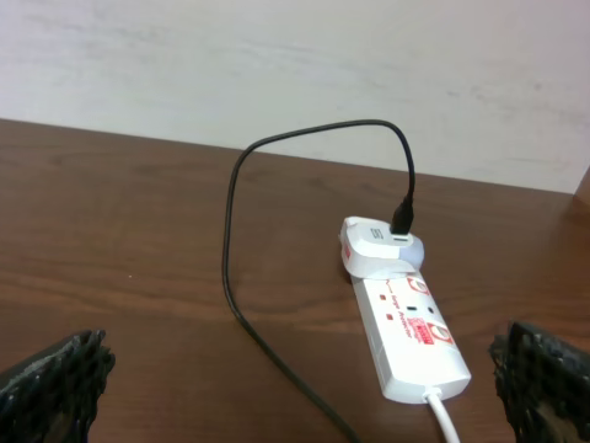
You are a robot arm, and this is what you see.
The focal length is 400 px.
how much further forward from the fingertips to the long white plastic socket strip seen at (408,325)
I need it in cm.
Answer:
Roughly 17.0 centimetres
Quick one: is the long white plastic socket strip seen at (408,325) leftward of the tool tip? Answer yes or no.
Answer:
No
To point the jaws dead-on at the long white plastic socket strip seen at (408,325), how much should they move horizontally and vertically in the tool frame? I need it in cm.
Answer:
8.6 centimetres right, 12.7 centimetres down
